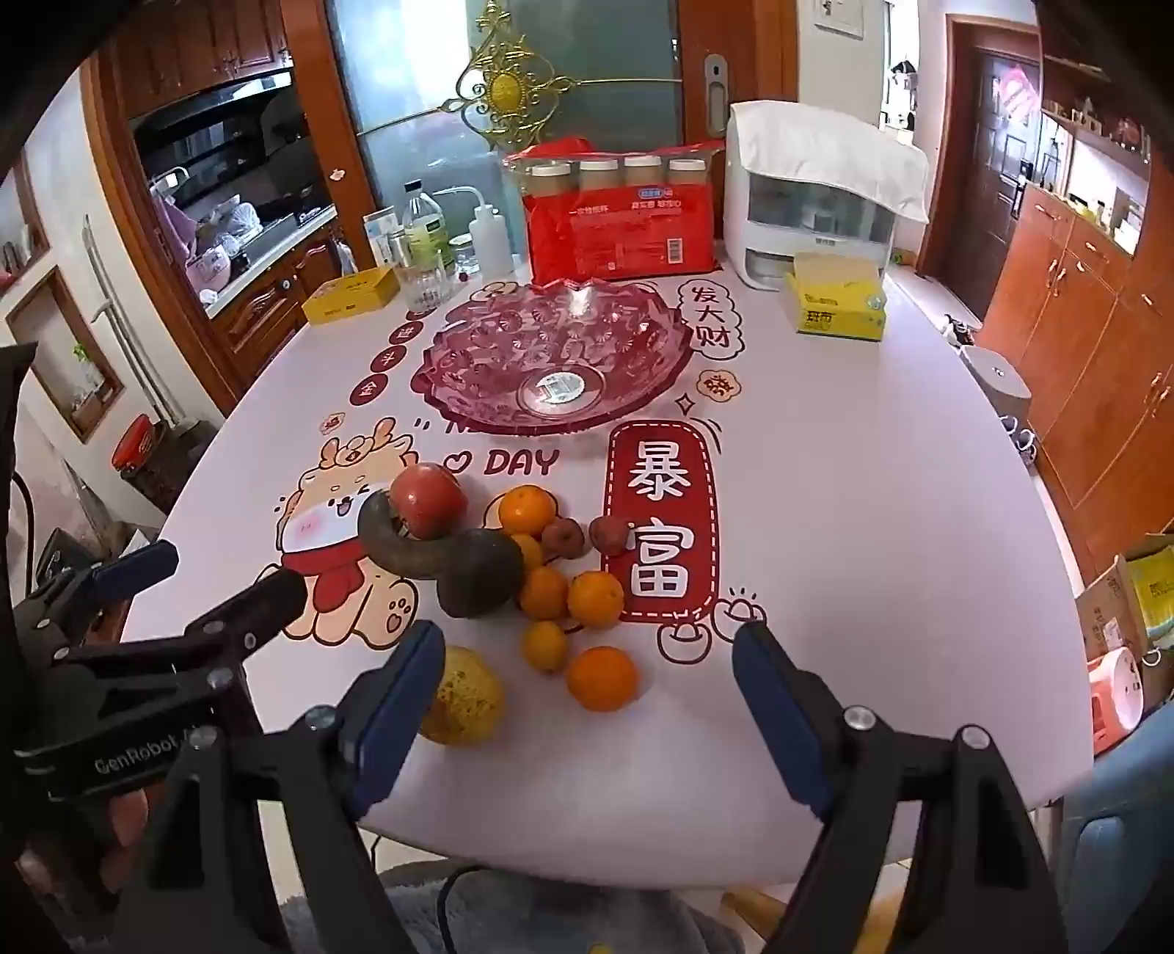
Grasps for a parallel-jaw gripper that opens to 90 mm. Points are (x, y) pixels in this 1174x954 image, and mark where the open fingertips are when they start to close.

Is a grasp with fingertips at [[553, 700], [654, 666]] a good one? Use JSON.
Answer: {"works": true}

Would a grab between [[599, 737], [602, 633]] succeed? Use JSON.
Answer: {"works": true}

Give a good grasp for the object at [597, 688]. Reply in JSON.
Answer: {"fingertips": [[556, 695], [652, 671]]}

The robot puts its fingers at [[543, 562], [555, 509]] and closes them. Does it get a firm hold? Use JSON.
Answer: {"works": false, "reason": "misses"}

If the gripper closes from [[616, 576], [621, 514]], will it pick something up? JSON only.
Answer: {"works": true}

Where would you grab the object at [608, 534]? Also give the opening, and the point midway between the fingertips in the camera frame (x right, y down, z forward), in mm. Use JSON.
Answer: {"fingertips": [[613, 514], [613, 575]], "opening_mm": 57, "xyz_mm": [19, 30, 354]}

